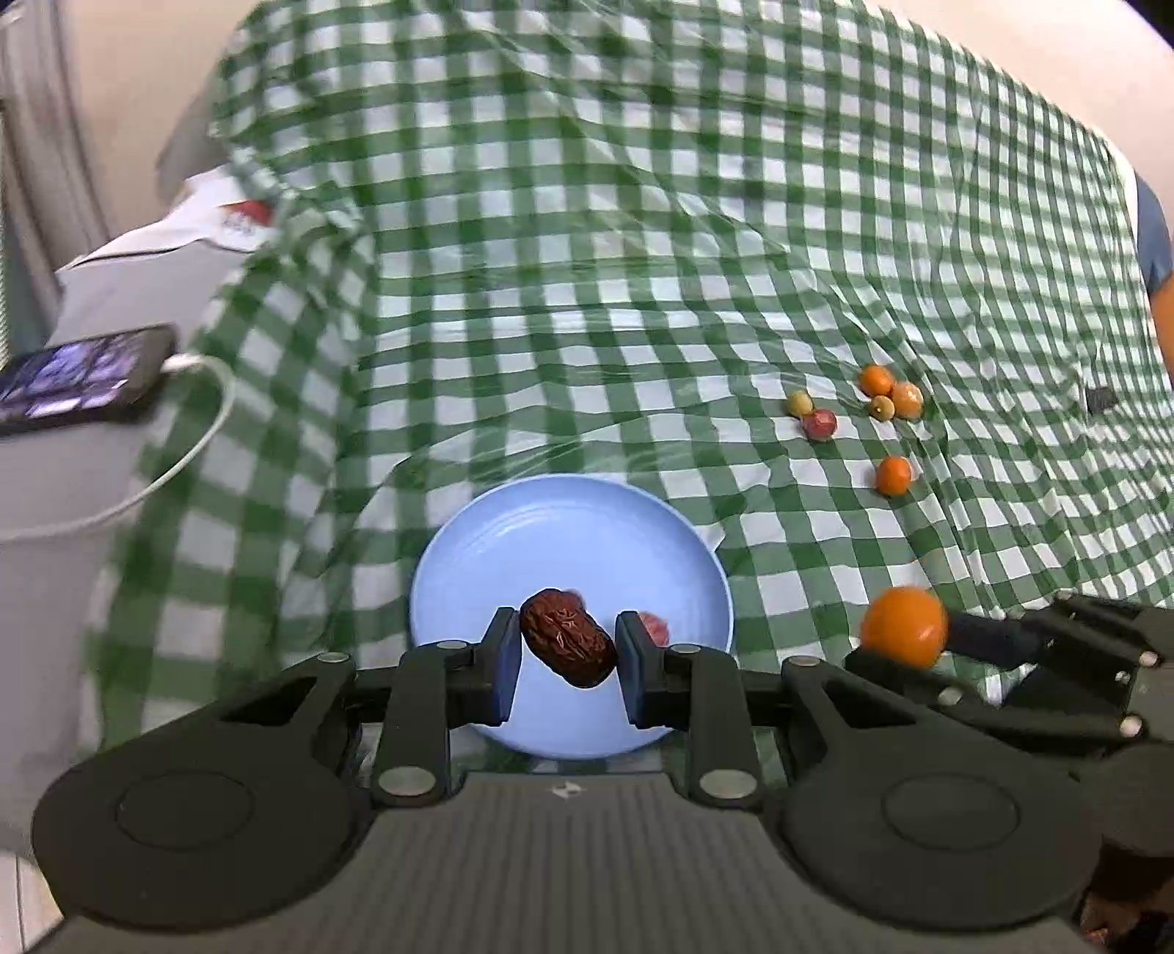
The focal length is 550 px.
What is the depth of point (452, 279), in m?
0.579
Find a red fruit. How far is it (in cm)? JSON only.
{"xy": [821, 422], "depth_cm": 45.9}
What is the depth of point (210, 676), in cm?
20.0
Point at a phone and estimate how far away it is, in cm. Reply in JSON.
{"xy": [108, 376], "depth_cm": 23.0}
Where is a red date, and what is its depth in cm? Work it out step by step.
Pixel: (564, 637)
Endpoints: (539, 658), (594, 620)
Size in the image = √((594 - 539)² + (658 - 620)²) = 67 px
Actual size ≈ 1.9 cm
Depth = focal length × actual size / size in the image = 550 × 1.9 / 67 = 15.6 cm
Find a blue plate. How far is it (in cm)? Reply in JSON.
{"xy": [609, 541], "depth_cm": 38.0}
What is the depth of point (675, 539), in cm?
37.6
